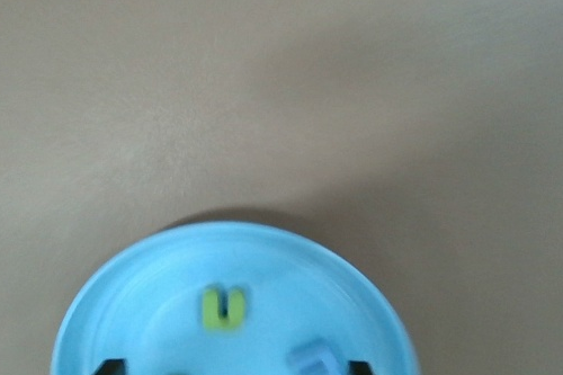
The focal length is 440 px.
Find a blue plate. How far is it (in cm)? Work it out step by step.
Pixel: (316, 315)
Edges: (53, 356), (414, 356)
Span in the image = 414 - 53 = 361 px
True span: about 19.4 cm
Distance from the camera = focal length * true span / span in the image = 440 * 19.4 / 361 = 23.6 cm
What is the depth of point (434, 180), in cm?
23.4
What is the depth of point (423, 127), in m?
0.228
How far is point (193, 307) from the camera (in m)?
0.251
